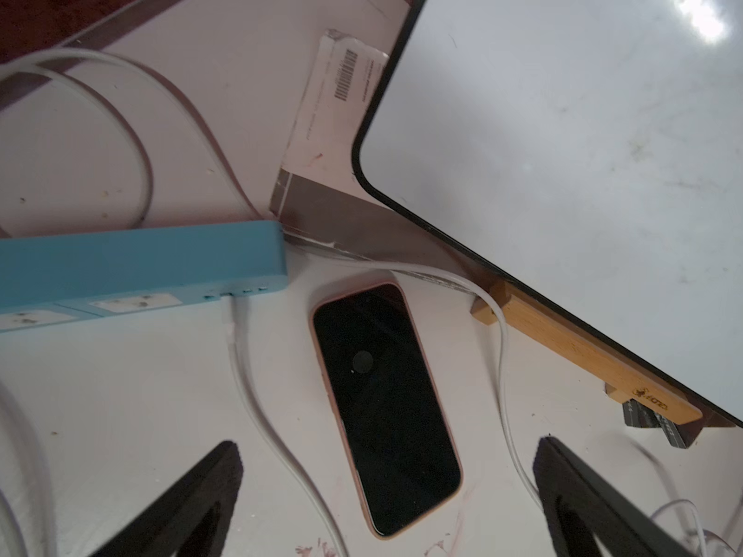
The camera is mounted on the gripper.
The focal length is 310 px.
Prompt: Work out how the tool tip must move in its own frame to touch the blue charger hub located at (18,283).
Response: 6.5 inches left, 0.9 inches up, 2.4 inches forward.

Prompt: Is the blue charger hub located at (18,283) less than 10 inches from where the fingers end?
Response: Yes.

